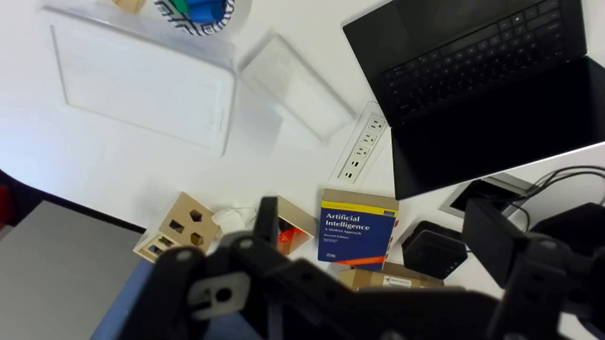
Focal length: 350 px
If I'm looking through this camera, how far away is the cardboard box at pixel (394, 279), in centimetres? About 91.7 cm
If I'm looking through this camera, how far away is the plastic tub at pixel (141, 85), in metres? About 0.616 m
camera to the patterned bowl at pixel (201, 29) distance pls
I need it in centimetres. About 63.5 cm
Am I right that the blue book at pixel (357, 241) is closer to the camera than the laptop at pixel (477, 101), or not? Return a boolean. False
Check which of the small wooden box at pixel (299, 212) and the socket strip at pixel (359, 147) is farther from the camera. The small wooden box
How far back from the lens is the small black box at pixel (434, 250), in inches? About 33.6 in
